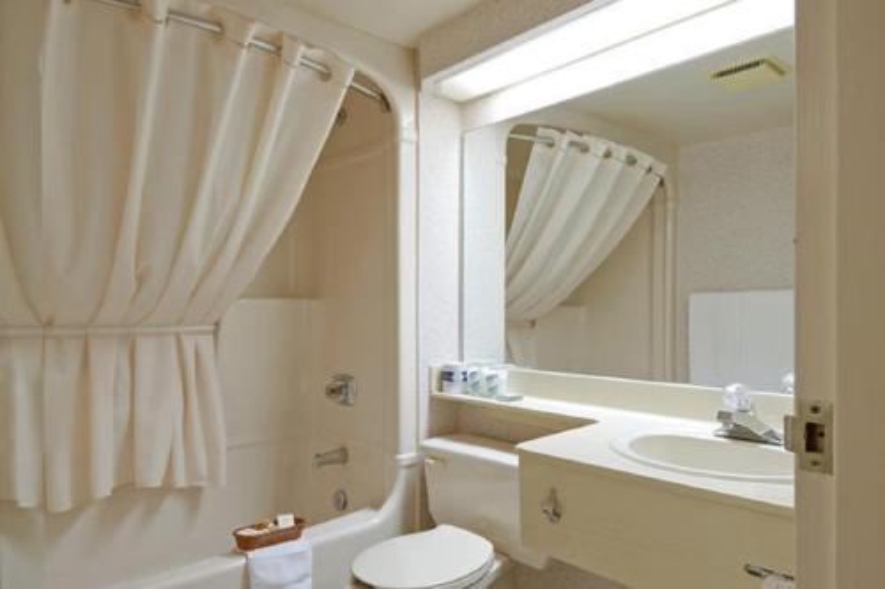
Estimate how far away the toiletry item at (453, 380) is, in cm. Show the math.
Edges: (453, 362), (453, 394)
Physical span ≈ 12.1 cm
Apparent span = 394 - 362 = 32 px
Focal length ≈ 560 px
Distance = focal length · physical span / apparent span = 560 · 12.1 / 32 = 211.8 cm
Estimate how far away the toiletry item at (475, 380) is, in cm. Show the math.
Edges: (476, 365), (474, 395)
Physical span ≈ 11.4 cm
Apparent span = √((476 - 474)² + (395 - 365)²) = 30 px
Distance = focal length · physical span / apparent span = 560 · 11.4 / 30 = 212.8 cm
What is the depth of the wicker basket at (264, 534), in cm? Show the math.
Edges: (234, 540), (305, 524)
Physical span ≈ 21.6 cm
Apparent span = √((305 - 234)² + (540 - 524)²) = 73 px
Distance = focal length · physical span / apparent span = 560 · 21.6 / 73 = 165.7 cm
